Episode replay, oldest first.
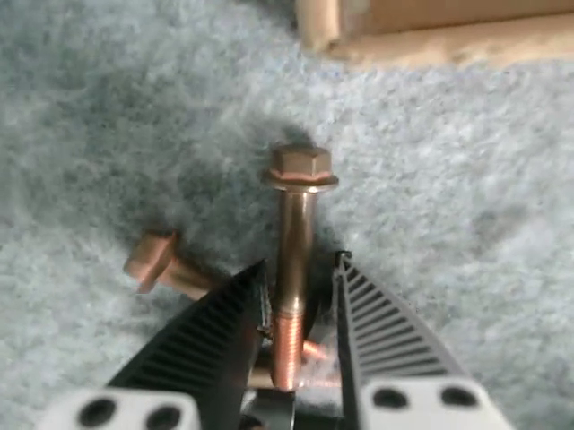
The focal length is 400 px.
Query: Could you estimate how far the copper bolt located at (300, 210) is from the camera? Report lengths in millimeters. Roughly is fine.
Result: ~112 mm.
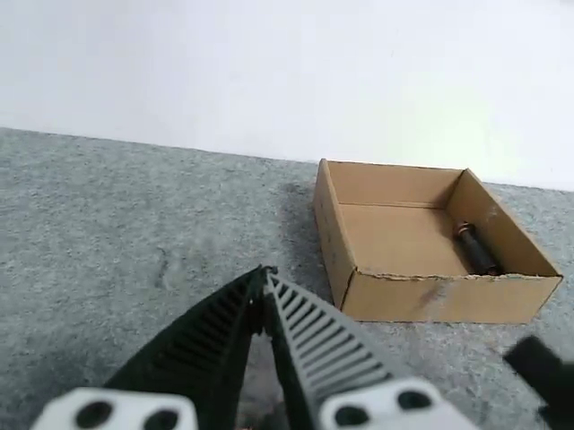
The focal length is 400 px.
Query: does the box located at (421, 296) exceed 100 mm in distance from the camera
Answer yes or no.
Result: Yes.
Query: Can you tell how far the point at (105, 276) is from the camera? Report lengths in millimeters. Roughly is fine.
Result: ~296 mm.
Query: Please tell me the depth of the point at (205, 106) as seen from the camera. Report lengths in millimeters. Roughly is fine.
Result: ~445 mm.
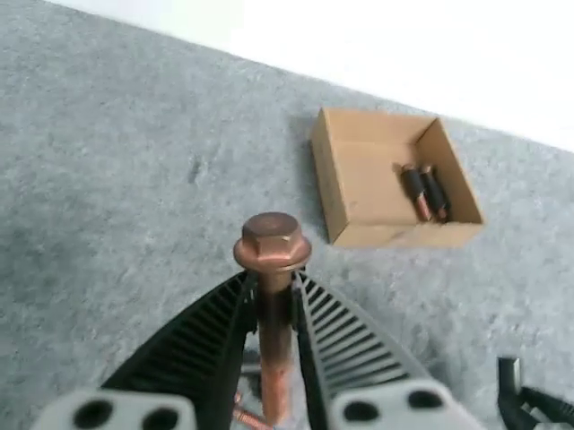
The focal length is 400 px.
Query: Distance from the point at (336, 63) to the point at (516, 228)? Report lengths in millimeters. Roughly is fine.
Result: ~298 mm.
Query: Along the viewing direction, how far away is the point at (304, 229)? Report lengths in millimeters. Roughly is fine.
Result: ~410 mm.
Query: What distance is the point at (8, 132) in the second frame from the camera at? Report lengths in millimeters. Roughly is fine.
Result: ~459 mm.
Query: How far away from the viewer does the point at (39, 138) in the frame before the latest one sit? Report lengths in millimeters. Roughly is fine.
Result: ~455 mm.
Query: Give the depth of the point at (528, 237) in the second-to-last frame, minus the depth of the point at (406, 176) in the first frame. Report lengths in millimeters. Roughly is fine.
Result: 192 mm.
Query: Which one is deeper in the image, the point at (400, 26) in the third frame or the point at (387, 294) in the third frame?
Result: The point at (400, 26) in the third frame.
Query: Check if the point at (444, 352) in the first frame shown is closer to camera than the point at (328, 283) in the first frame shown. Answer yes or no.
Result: Yes.
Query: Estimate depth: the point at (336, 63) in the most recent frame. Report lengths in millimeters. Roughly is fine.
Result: ~525 mm.
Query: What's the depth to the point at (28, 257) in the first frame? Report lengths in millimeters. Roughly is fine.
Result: ~136 mm.
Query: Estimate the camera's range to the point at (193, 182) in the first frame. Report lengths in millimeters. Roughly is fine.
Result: ~121 mm.
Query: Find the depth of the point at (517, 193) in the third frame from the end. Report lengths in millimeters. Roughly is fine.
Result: ~117 mm.
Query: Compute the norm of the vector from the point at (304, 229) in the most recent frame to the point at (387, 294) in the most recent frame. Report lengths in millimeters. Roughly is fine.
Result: ~103 mm.
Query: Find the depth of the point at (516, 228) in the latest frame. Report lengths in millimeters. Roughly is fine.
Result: ~472 mm.
